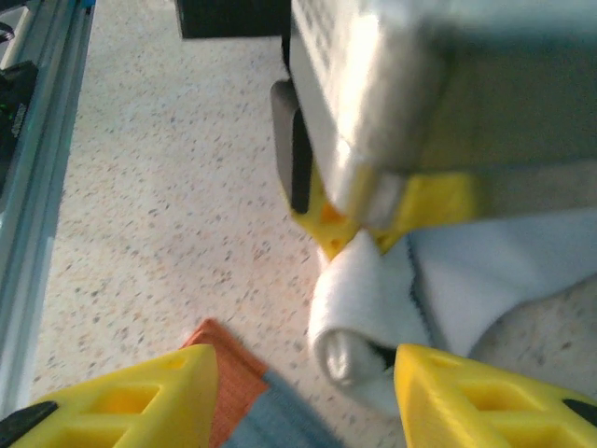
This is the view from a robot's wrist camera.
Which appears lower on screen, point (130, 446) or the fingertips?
point (130, 446)
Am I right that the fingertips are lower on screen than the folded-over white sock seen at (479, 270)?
yes
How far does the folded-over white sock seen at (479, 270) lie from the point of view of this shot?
16.2 centimeters
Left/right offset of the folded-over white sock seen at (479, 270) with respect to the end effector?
right by 7.9 centimeters
